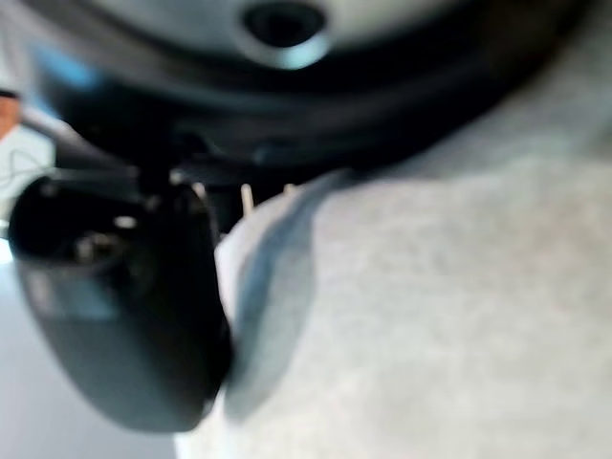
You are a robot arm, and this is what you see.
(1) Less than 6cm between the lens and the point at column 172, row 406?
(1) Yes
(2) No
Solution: 2
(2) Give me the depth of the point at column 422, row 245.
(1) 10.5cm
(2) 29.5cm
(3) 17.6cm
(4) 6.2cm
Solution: 4
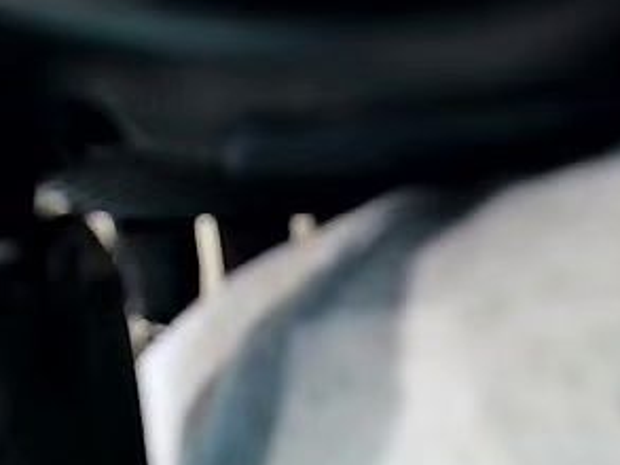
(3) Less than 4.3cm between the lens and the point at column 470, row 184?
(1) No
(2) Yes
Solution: 1
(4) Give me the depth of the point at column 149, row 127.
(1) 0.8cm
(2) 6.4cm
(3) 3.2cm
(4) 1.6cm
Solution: 2
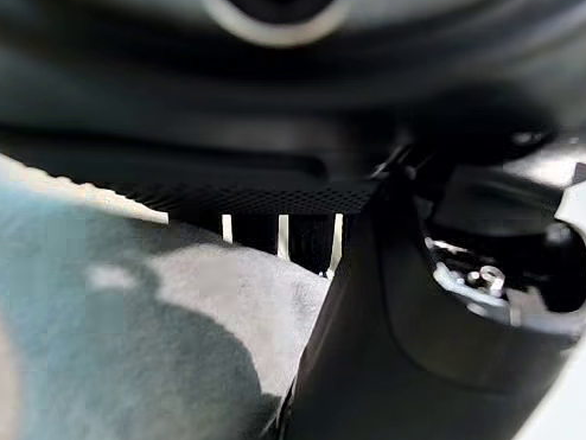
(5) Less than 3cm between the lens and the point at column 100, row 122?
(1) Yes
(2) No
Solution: 2
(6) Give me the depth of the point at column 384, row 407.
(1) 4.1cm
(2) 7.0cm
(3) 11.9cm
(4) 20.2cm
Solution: 2
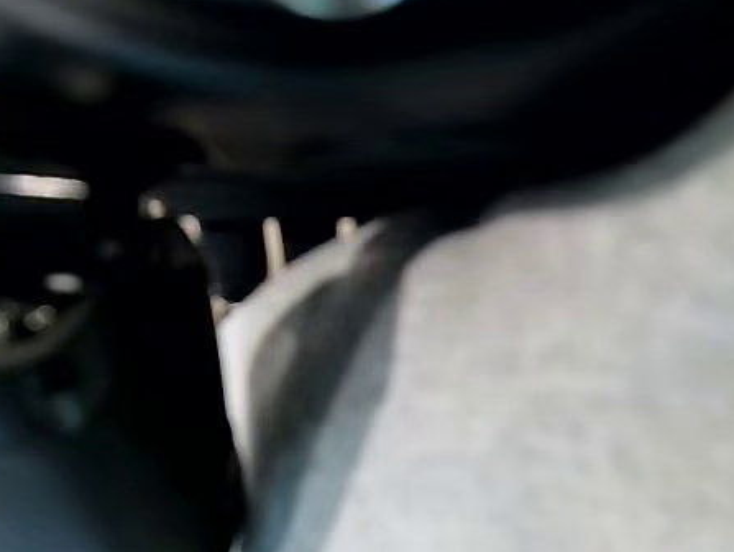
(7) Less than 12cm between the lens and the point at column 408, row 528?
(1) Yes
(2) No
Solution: 1
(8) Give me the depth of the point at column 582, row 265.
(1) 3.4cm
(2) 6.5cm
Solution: 2
